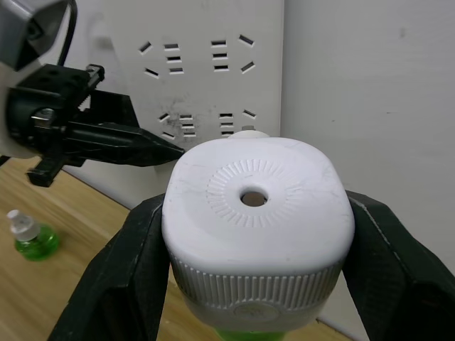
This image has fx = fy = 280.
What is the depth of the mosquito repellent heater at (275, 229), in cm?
7.7
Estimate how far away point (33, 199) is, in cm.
46.8
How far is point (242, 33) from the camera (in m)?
0.143
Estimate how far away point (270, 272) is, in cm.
6.6
